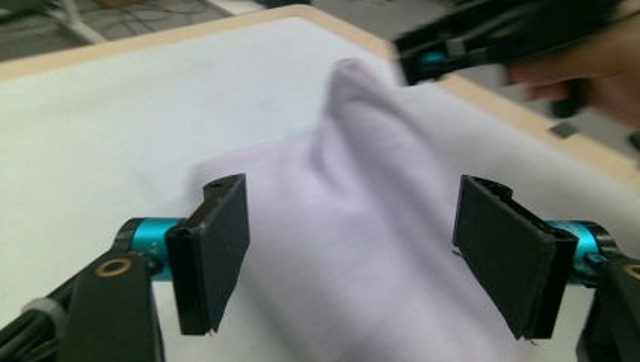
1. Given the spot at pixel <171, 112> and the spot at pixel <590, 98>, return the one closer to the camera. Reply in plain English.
Looking at the spot at pixel <171, 112> and the spot at pixel <590, 98>, what sits nearer the lens is the spot at pixel <590, 98>.
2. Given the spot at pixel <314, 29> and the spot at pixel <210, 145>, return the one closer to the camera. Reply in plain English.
Looking at the spot at pixel <314, 29> and the spot at pixel <210, 145>, what sits nearer the lens is the spot at pixel <210, 145>.
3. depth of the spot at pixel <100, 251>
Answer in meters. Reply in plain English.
In this image, the depth of the spot at pixel <100, 251> is roughly 0.185 m.
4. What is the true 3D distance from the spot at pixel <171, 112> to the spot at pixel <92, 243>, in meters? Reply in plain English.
The distance from the spot at pixel <171, 112> to the spot at pixel <92, 243> is 0.134 m.
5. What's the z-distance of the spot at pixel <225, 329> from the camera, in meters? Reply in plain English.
The spot at pixel <225, 329> is at a depth of 0.168 m.
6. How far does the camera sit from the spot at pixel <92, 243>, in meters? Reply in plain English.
Seen from the camera, the spot at pixel <92, 243> lies at a depth of 0.188 m.
